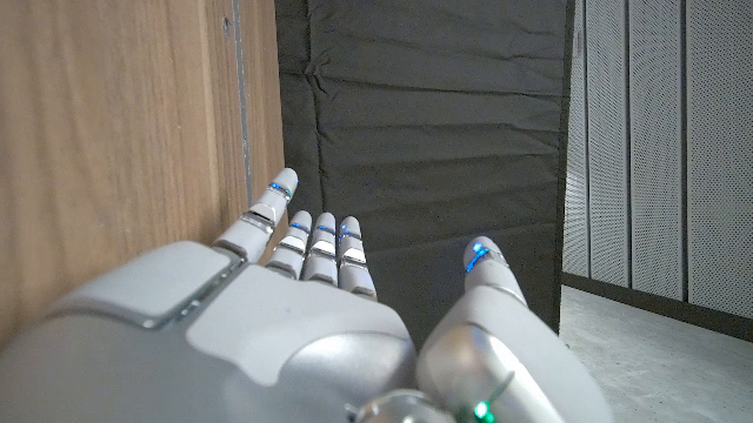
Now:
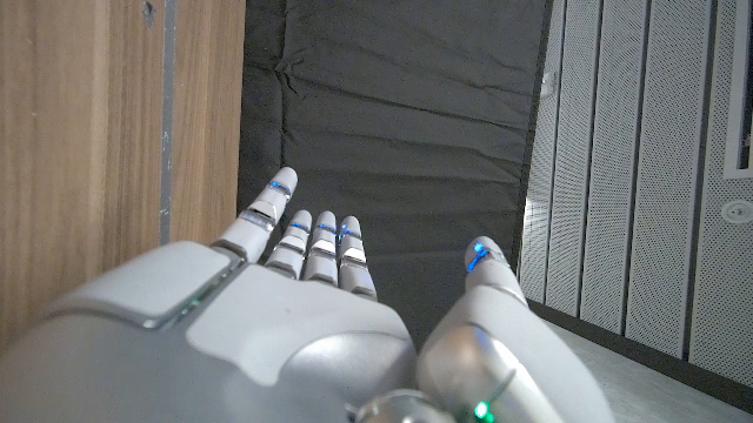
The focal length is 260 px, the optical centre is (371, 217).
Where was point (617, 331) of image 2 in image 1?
[678, 299]
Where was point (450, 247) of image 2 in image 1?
[489, 228]
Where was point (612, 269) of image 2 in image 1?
[665, 233]
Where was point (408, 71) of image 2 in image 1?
[433, 53]
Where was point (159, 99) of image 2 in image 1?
[238, 108]
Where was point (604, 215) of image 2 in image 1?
[650, 176]
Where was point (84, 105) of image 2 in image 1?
[202, 117]
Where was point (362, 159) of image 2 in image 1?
[396, 149]
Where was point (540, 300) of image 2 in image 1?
[585, 273]
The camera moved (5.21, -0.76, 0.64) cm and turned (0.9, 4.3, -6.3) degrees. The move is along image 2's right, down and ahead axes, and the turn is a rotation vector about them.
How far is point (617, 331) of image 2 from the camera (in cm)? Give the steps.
Same point in image 1: (678, 299)
Lens distortion: small, but non-square pixels can throw off triangulation
Estimated depth ≈ 119.1 cm
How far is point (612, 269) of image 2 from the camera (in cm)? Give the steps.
Same point in image 1: (665, 233)
Lens distortion: small
With the camera's turn undone = (665, 233) rotated by (-0.9, -4.3, 6.3) degrees = (621, 265)
Disparity in x = 621 - 612 = 9 px, too small to triangulate
Estimated depth ≈ 121.7 cm
